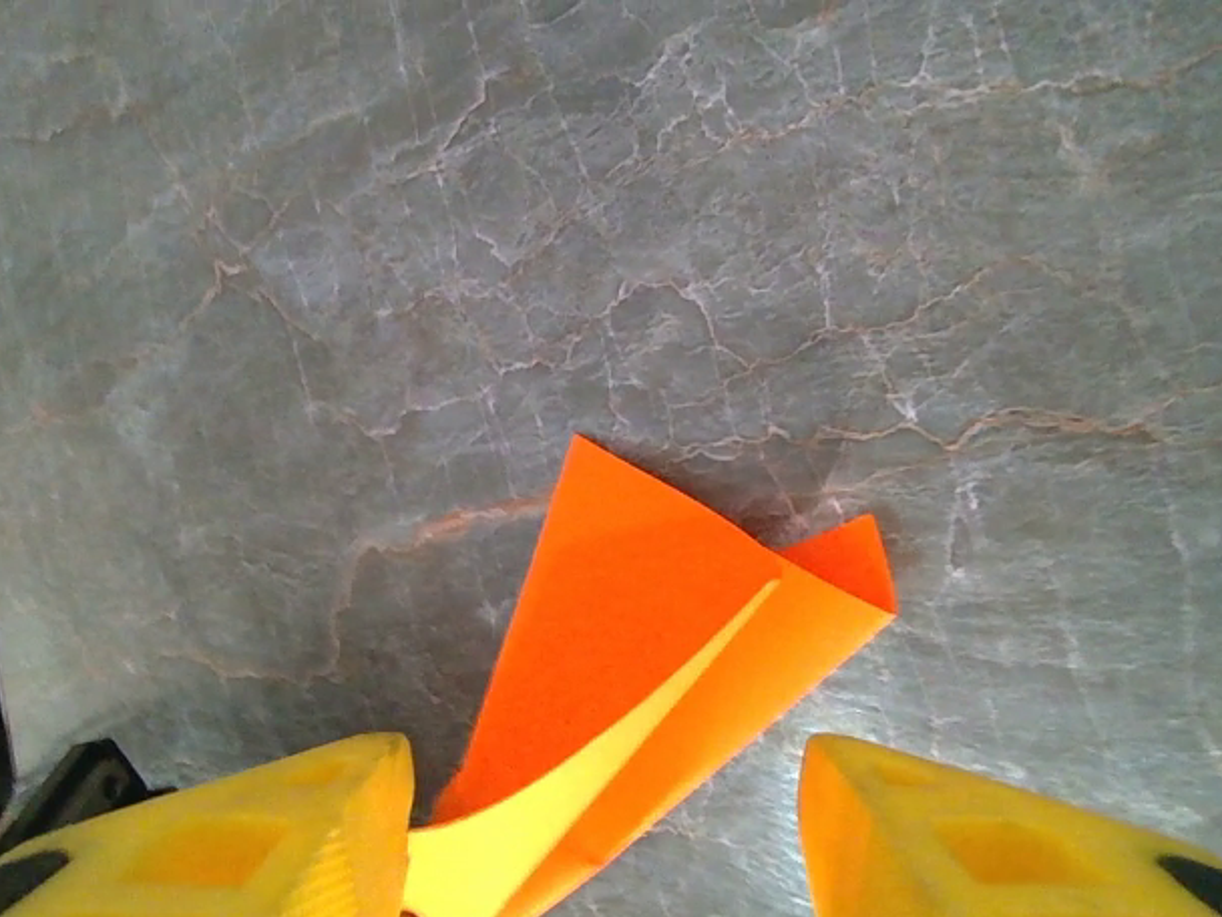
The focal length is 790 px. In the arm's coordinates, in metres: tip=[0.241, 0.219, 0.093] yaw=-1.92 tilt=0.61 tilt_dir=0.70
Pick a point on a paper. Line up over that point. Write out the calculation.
Paper: at (648, 624)
Going straight down, the gripper lands at: (797, 603)
Offset right in the picture ~ -0.034 m
Offset up in the picture ~ -0.010 m
Picture right, in the arm's axes = (cos(yaw), sin(yaw)) = (cos(-1.92), sin(-1.92)) = (-0.342, -0.940)
Picture up, in the arm's axes = (-sin(yaw), cos(yaw)) = (0.940, -0.342)
Move = offset right * picture right + offset up * picture up = -0.034 * (-0.342, -0.940) + (-0.010) * (0.940, -0.342) = (0.002, 0.035) m
New position = tip + move = (0.241, 0.219) + (0.002, 0.035) = (0.243, 0.254) m
Distance to move = sqrt(0.002**2 + 0.035**2) = 0.035 m
Lined up before moving (within 0.02 m)? 0.035 >= 0.02, so no
